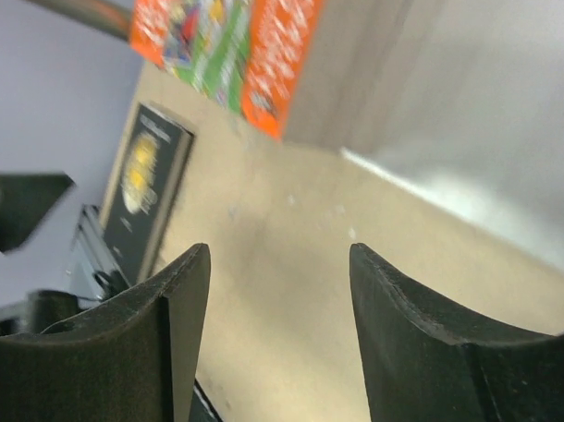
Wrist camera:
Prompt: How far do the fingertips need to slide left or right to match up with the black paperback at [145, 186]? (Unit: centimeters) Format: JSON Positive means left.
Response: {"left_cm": 18.0}

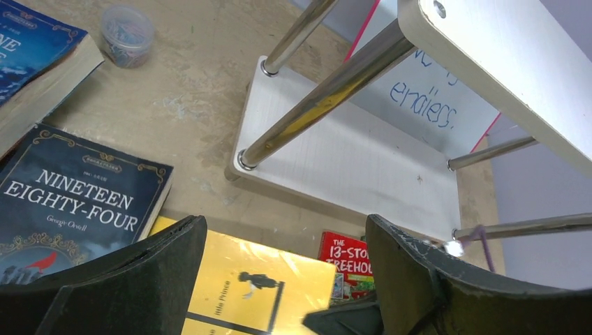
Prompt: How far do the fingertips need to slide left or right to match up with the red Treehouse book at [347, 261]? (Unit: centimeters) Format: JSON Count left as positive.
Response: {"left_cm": -8.4}

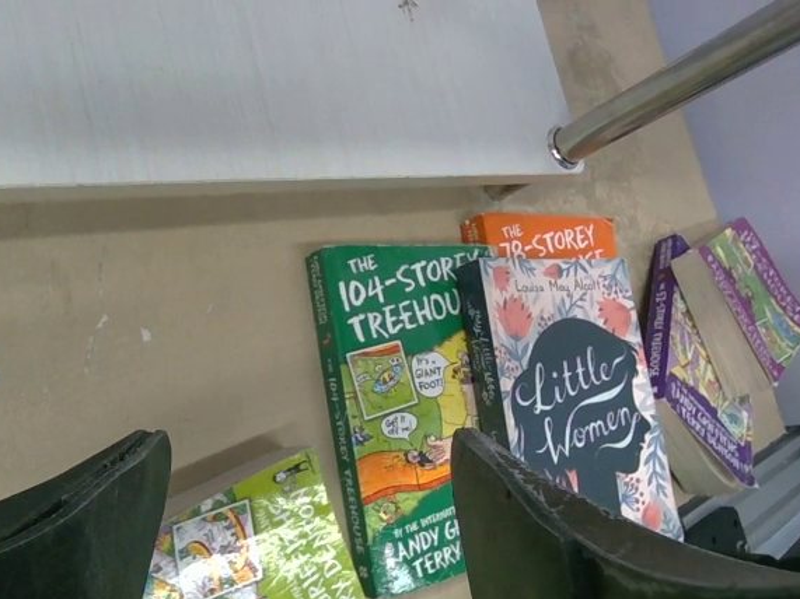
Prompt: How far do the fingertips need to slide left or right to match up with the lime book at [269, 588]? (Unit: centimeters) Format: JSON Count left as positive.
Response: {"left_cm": 2.5}

